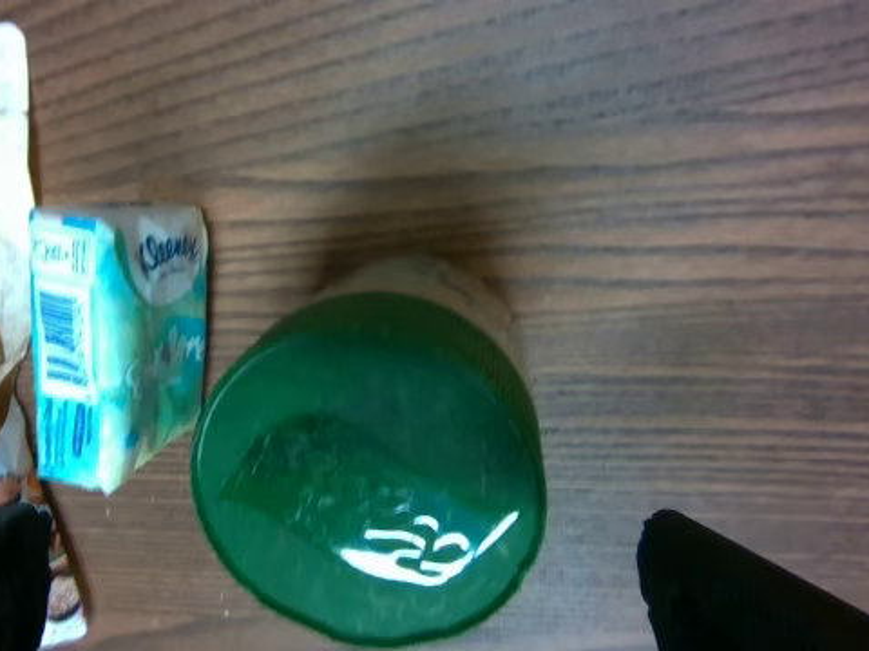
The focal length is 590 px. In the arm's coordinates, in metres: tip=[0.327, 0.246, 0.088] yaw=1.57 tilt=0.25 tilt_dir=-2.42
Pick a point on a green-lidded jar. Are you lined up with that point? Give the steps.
Green-lidded jar: at (364, 460)
Going straight down, the gripper lands at: (367, 503)
Offset right in the image ~ 0.000 m
Offset up in the image ~ 0.009 m
Image right, in the arm's axes = (cos(yaw), sin(yaw)) = (cos(1.57), sin(1.57)) = (0.001, 1.000)
Image up, in the arm's axes = (-sin(yaw), cos(yaw)) = (-1.000, 0.001)
Move = offset right * image right + offset up * image up = 0.000 * (0.001, 1.000) + 0.009 * (-1.000, 0.001) = (-0.009, 0.000) m
Target = tip + move = (0.327, 0.246) + (-0.009, 0.000) = (0.318, 0.246) m
Distance to move = sqrt((-0.009)**2 + 0.000**2) = 0.009 m
Lined up (within 0.02 m)? 0.009 < 0.02, so yes
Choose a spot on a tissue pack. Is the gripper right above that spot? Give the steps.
Tissue pack: at (120, 344)
Going straight down, the gripper lands at: (367, 503)
Offset right in the image ~ -0.069 m
Offset up in the image ~ 0.016 m
Image right, in the arm's axes = (cos(yaw), sin(yaw)) = (cos(1.57), sin(1.57)) = (0.001, 1.000)
Image up, in the arm's axes = (-sin(yaw), cos(yaw)) = (-1.000, 0.001)
Move = offset right * image right + offset up * image up = -0.069 * (0.001, 1.000) + 0.016 * (-1.000, 0.001) = (-0.016, -0.069) m
Target = tip + move = (0.327, 0.246) + (-0.016, -0.069) = (0.311, 0.177) m
Distance to move = sqrt((-0.016)**2 + (-0.069)**2) = 0.071 m
Lined up (within 0.02 m)? 0.071 >= 0.02, so no
